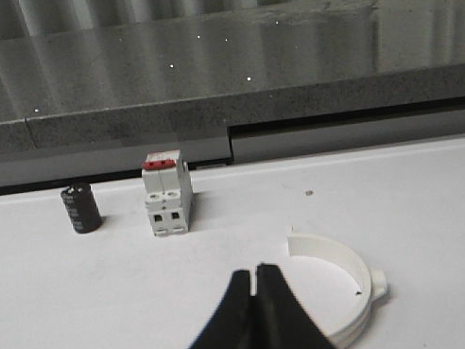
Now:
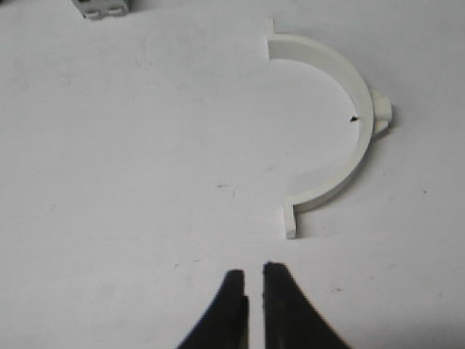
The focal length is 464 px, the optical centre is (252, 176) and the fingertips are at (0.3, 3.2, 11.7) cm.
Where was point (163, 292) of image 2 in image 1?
out of view
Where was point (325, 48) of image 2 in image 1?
[331, 240]
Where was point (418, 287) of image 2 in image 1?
out of view
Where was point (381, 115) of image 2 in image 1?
[378, 283]
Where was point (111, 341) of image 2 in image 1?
out of view
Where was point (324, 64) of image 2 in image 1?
[332, 256]
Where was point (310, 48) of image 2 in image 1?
[319, 241]
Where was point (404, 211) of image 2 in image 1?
out of view
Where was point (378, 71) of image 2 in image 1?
[375, 262]
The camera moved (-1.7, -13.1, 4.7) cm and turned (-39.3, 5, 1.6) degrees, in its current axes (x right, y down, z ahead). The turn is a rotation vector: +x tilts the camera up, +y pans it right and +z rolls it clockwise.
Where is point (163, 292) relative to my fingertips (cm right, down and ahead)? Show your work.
Same point in image 1: out of view, so can't triangulate
Depth by eye ≈ 27.8 cm
Right of the camera = (x − centre x) × depth ÷ focal length = (163 − 252) × 27.8 ÷ 464 = -5.3 cm
Down from the camera = (y − centre y) × depth ÷ focal length = (292 − 176) × 27.8 ÷ 464 = 7.0 cm
From the fingertips = (right, down, depth) − fingertips = (-5.3, 7.0, 27.8) − (0.3, 3.2, 11.7) = (-5.6, 3.8, 16.1) cm
Between the fingers? no
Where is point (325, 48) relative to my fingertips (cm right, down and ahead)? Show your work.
Same point in image 1: (331, 240)
Lens distortion: small
Corrected for the turn = (331, 240) rotated by (39.3, -5, -1.6) degrees = (294, -109)
Parallax in y = -109 − 48 = -157 px
Pixels from centre = -109 − 176 = -285 px
Depth = (focal length × move down − pixels from centre × move ahead) ÷ parallax = (464 × (-13.1) − (-285) × 4.7) ÷ (-157) = (-6078.4 − (-1339.5)) ÷ (-157) = -4738.9 ÷ (-157) = 30.2 cm
Right of the camera = (x − centre x) × depth ÷ focal length = (325 − 252) × 30.2 ÷ 464 = 4.8 cm
Down from the camera = (y − centre y) × depth ÷ focal length = (48 − 176) × 30.2 ÷ 464 = -8.3 cm
From the fingertips = (right, down, depth) − fingertips = (4.8, -8.3, 30.2) − (0.3, 3.2, 11.7) = (4.5, -11.5, 18.5) cm
Between the fingers? no
